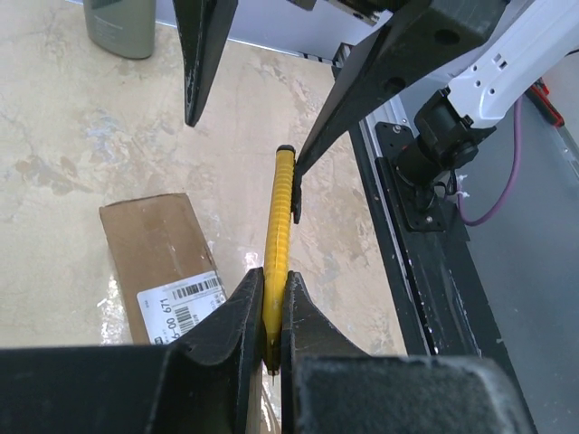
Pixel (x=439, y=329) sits 439 millimetres from the camera.
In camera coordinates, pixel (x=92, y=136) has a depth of 398 millimetres.
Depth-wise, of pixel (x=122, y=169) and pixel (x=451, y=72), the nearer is pixel (x=122, y=169).
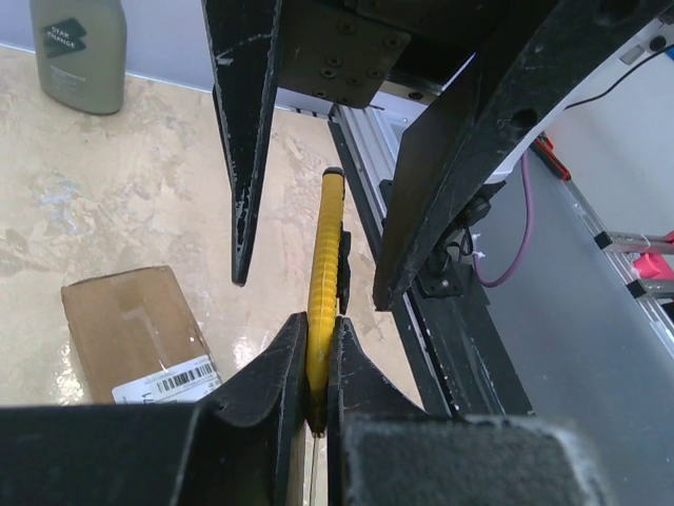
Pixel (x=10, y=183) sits 378 millimetres from the camera.
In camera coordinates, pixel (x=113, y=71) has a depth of 437 millimetres.
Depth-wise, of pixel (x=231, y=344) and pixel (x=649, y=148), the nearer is pixel (x=231, y=344).
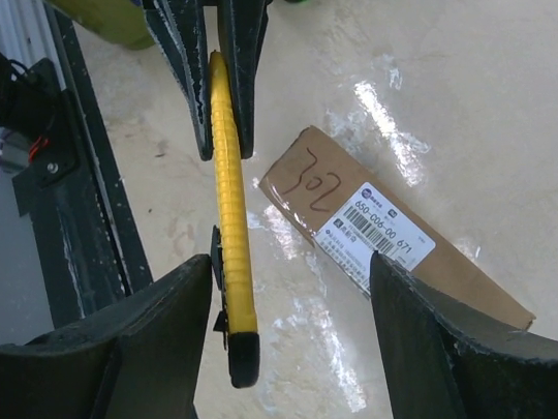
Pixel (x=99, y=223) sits 522 millimetres from the camera.
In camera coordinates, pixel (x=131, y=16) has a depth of 489 millimetres.
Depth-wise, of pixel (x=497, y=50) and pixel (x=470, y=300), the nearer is pixel (x=470, y=300).
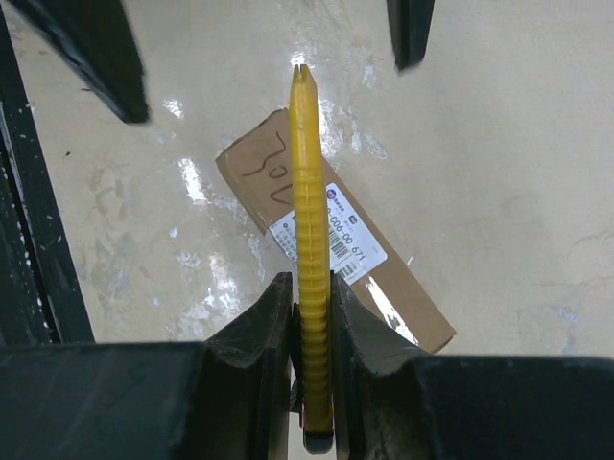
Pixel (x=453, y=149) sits 376 millimetres from the camera.
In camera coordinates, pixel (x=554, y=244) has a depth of 368 millimetres.
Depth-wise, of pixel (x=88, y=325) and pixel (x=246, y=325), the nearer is pixel (x=246, y=325).
